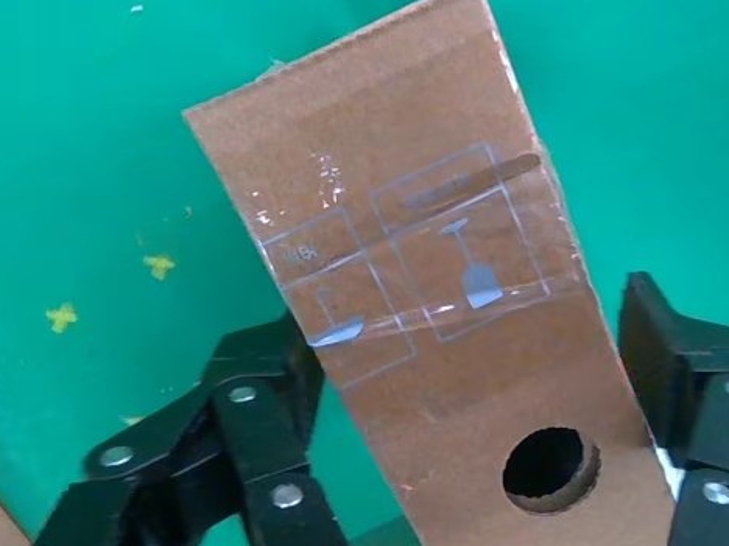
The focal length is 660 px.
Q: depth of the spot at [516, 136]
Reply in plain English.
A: The depth of the spot at [516, 136] is 0.114 meters.
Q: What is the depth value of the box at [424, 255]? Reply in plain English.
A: The box at [424, 255] is at a depth of 0.122 meters.
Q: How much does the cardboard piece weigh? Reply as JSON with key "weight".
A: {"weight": "can't tell from the photo"}
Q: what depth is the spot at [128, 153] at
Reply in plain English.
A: The z-distance from the camera to the spot at [128, 153] is 0.222 meters.
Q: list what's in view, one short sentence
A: A brown cardboard piece with a round hole, clear tape and printed symbols, black gripper fingers with metal fasteners, and a green surface with yellow marks.
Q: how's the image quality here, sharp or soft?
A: A bit soft, low-res
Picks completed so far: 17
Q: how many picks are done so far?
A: 17 picks
